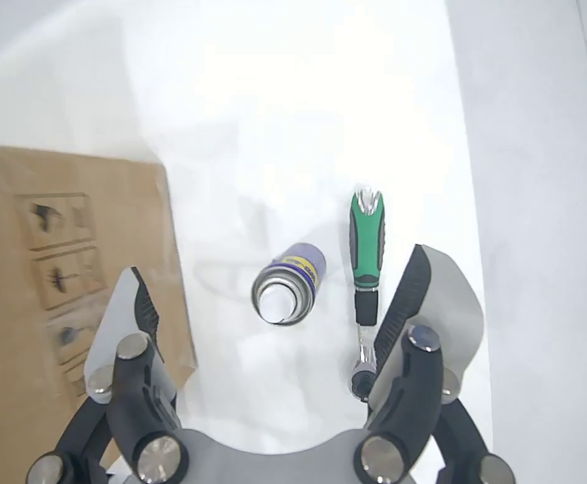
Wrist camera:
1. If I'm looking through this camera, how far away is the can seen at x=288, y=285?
Approximately 18.3 cm.
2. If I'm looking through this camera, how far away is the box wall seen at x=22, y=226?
Approximately 16.2 cm.
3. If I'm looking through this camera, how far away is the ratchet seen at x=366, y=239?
Approximately 24.6 cm.
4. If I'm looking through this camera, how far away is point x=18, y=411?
Approximately 15.2 cm.
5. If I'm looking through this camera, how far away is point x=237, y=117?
Approximately 27.6 cm.
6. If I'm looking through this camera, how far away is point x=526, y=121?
Approximately 75.2 cm.
